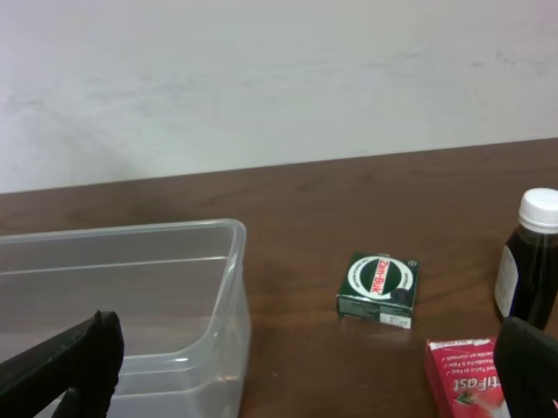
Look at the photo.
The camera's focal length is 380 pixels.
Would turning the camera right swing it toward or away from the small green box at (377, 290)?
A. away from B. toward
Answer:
B
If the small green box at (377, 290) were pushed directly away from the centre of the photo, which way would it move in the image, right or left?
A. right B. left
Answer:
A
